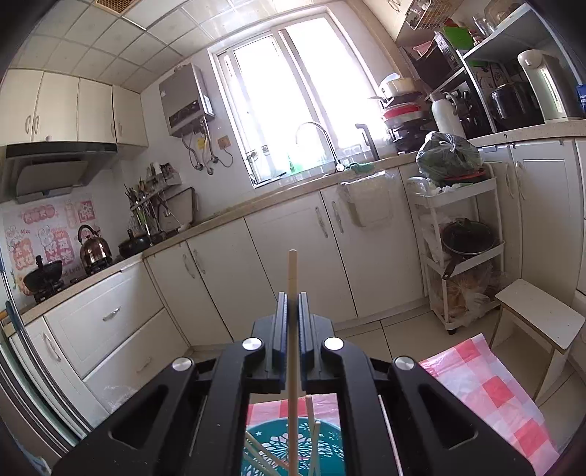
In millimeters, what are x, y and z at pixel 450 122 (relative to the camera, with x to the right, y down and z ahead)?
(765, -597, 775)

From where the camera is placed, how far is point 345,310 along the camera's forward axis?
1.094 meters

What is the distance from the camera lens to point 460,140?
1.944 feet

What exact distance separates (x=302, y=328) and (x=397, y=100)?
1434 mm

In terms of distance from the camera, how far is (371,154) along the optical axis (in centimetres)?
133.9

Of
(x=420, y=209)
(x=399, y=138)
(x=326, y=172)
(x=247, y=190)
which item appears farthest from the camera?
(x=247, y=190)

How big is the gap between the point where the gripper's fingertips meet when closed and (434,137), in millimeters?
840

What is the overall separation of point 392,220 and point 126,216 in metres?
2.019

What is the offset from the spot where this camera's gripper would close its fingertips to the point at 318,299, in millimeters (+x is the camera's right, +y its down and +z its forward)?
(124, 234, 967)

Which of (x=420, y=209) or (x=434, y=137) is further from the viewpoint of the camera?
(x=420, y=209)

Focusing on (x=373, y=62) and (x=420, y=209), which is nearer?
(x=420, y=209)

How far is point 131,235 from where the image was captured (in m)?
1.187

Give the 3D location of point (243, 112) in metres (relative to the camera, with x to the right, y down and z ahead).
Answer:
(-0.382, -1.022, 1.490)

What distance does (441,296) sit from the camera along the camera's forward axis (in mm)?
793

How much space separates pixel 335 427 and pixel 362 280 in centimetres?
94.1

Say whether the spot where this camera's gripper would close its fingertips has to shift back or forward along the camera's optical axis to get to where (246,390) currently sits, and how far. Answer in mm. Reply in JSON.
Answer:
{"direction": "back", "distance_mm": 67}

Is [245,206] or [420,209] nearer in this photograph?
[420,209]

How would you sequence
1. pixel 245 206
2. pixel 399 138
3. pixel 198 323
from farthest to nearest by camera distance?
pixel 198 323 → pixel 399 138 → pixel 245 206

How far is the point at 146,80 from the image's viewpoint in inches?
51.55

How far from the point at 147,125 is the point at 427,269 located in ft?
7.745

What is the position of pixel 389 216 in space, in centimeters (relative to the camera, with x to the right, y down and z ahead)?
(38.7, -11.6, 84.5)

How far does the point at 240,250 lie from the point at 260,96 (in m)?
1.227

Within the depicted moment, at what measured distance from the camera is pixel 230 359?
7.0cm

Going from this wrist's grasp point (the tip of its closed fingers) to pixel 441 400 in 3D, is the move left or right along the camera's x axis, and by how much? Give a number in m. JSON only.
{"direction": "right", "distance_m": 0.046}

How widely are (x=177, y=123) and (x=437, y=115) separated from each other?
166.4 cm

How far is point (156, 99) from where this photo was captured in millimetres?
1440

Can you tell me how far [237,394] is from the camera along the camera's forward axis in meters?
0.055
